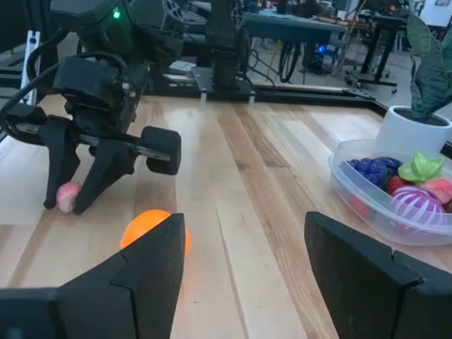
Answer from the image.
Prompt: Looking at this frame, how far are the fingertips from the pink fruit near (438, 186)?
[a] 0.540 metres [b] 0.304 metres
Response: b

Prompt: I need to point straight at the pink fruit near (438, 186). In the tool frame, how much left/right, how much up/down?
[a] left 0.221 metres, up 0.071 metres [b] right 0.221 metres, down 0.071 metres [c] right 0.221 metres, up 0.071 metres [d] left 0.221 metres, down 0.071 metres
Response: b

